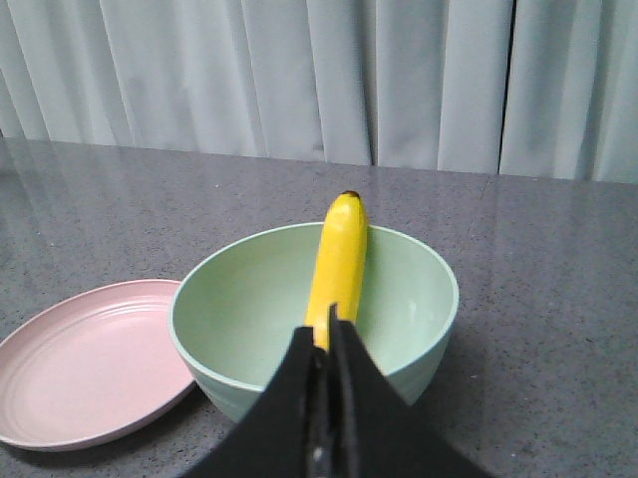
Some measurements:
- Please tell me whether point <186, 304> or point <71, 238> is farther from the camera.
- point <71, 238>
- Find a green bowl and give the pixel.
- <238, 329>
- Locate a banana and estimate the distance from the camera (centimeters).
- <337, 261>, 38 centimeters
